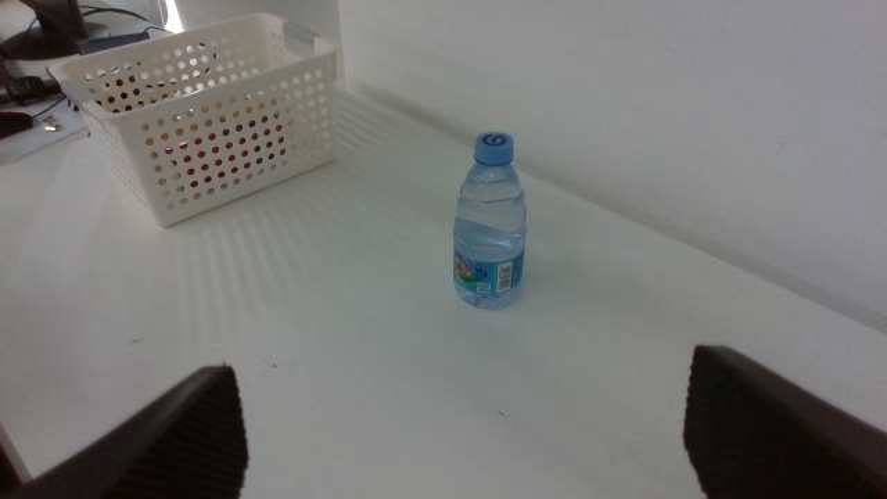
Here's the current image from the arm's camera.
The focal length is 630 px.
side shift to align with the bottle located at (x=492, y=229) - 34 millimeters right.
fingertip approach distance the bottle located at (x=492, y=229) - 403 millimeters.
